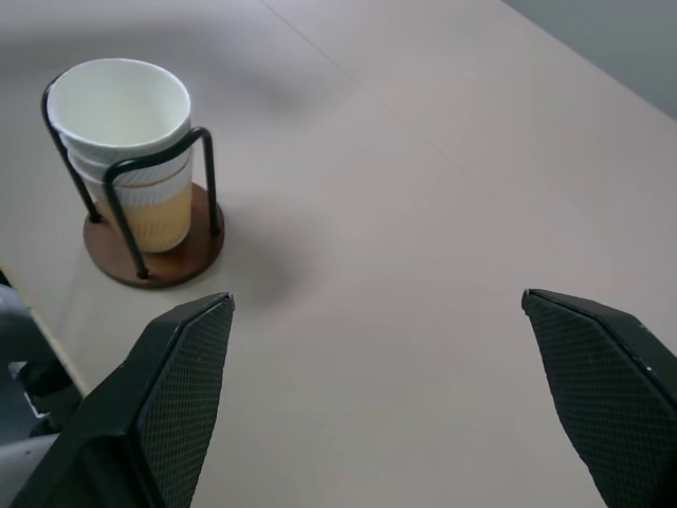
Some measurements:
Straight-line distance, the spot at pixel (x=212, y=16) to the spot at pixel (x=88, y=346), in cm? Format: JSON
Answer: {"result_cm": 40.4}
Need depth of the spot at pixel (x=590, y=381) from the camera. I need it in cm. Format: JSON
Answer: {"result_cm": 7.7}
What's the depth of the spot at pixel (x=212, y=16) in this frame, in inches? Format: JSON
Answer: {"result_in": 19.4}
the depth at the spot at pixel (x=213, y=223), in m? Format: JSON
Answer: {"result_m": 0.335}
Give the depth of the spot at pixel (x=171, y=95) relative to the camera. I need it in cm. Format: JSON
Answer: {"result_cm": 24.4}
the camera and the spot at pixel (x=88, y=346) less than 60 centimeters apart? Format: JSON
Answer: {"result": true}
